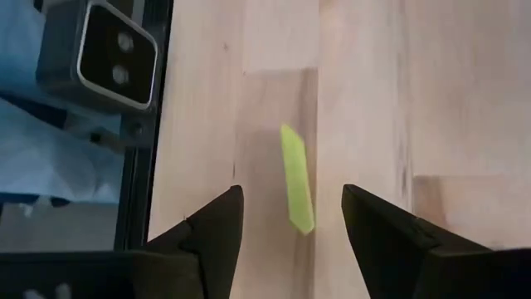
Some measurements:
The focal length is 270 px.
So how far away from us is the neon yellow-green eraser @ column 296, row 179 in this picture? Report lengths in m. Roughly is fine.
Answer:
Roughly 0.14 metres.
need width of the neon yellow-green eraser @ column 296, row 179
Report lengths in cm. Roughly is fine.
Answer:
Roughly 1 centimetre.
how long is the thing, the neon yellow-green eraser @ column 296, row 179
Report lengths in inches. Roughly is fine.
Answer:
Roughly 2 inches at its longest.
